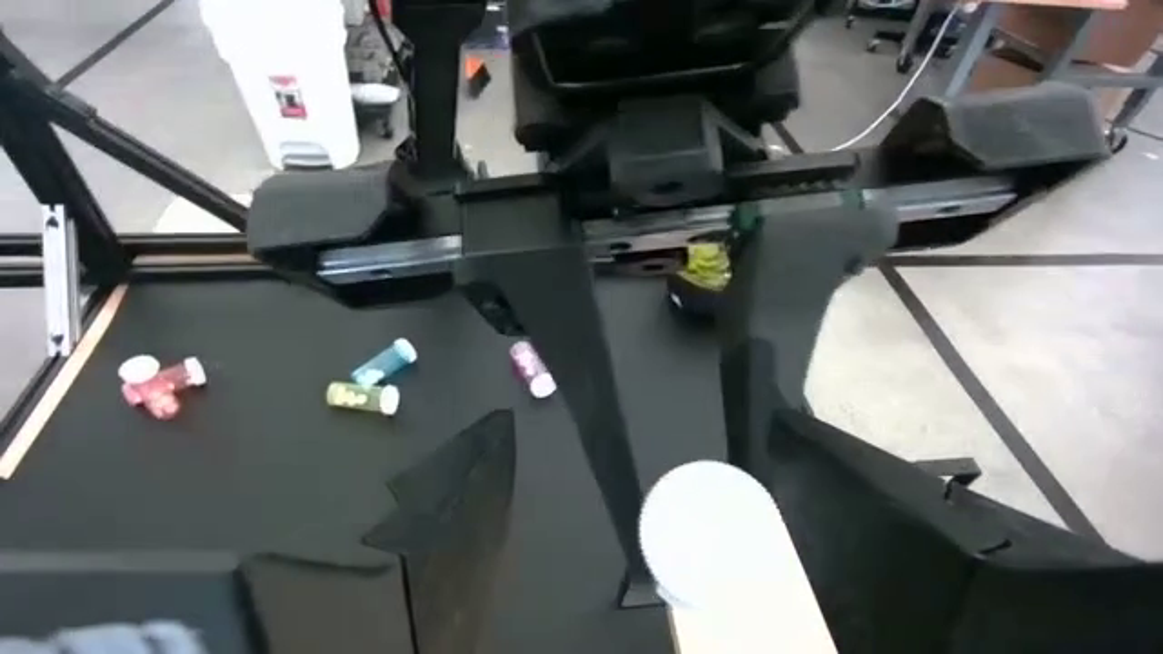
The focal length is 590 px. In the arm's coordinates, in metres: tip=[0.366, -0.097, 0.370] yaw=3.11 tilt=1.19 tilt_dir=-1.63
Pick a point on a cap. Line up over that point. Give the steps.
Cap: pixel (716, 531)
Where the gripper would land: (620, 523)
Error right in the picture ≈ 0.014 m
Error up in the picture ≈ -0.014 m
Picture right, in the arm's axes = (cos(yaw), sin(yaw)) = (cos(3.11), sin(3.11)) = (-1.000, 0.032)
Picture up, in the arm's axes = (-sin(yaw), cos(yaw)) = (-0.032, -1.000)
Move = error right · picture right + error up · picture up = 0.014 · (-1.000, 0.032) + (-0.014) · (-0.032, -1.000) = (-0.014, 0.014) m
Goal = tip + move = (0.366, -0.097) + (-0.014, 0.014) = (0.352, -0.083) m
Length of the move = √((-0.014)² + 0.014²) = 0.01980 m
Lined up already (within 0.02 m)? 0.01980 < 0.02, so yes
